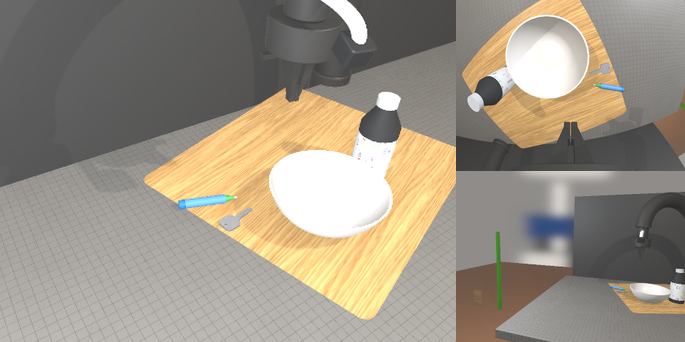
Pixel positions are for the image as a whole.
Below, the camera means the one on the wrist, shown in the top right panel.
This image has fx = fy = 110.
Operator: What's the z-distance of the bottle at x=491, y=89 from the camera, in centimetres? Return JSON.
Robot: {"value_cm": 16.3}
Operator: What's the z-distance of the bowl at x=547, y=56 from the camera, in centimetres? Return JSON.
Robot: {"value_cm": 24.7}
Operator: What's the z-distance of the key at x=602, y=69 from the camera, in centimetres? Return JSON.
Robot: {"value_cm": 25.9}
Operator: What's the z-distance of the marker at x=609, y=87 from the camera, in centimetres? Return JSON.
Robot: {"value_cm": 26.7}
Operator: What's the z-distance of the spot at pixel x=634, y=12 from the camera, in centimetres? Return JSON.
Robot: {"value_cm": 20.3}
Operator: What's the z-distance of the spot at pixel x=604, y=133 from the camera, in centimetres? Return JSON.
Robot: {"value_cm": 34.9}
